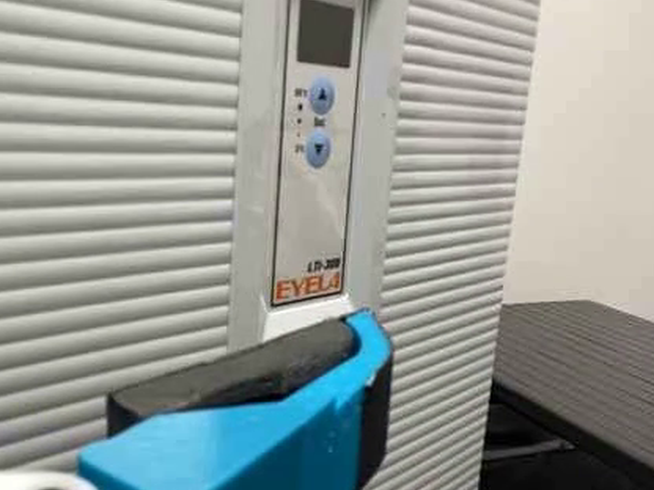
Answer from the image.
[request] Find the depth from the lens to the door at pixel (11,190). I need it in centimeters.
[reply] 17.5
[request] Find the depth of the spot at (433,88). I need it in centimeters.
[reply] 28.5
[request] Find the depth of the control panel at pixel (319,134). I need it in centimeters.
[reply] 24.8
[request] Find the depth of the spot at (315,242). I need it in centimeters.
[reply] 25.6
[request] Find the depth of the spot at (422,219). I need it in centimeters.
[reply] 29.9
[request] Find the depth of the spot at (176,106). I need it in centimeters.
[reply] 20.3
